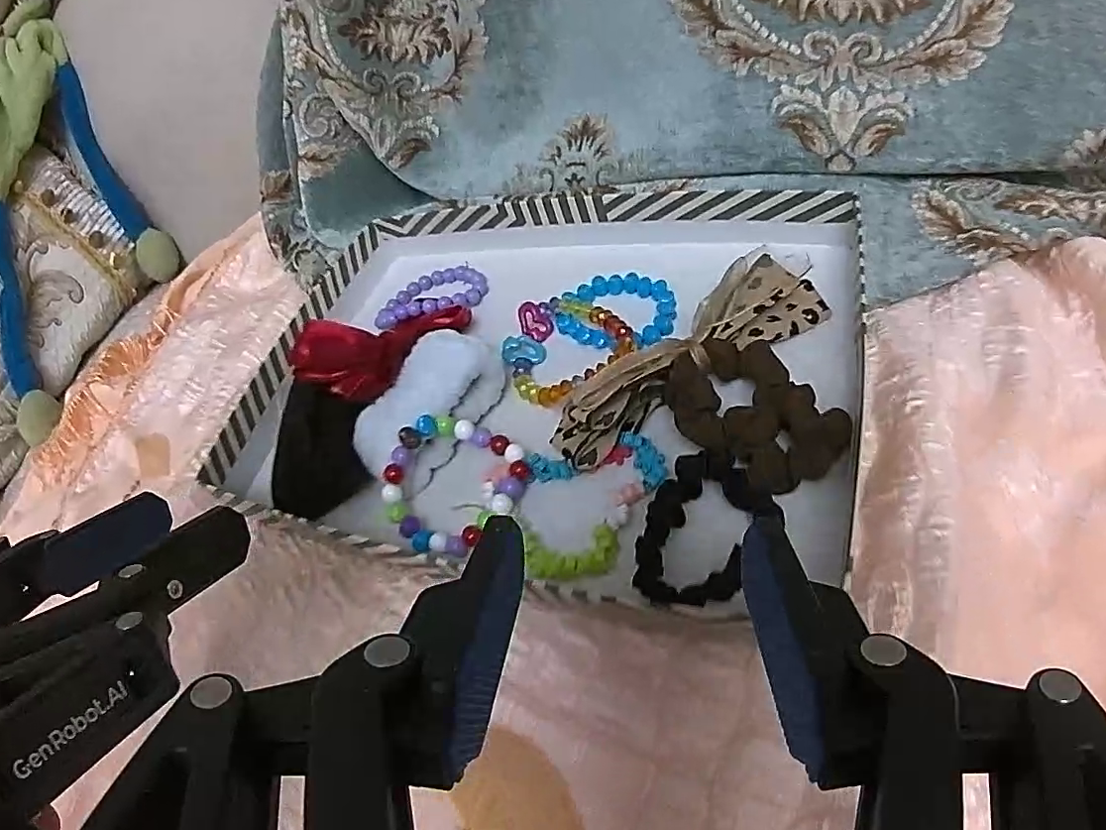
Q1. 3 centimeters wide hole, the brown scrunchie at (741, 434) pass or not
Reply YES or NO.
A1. NO

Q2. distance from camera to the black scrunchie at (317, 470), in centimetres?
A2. 26.9 centimeters

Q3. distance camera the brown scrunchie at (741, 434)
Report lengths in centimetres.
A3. 24.0 centimeters

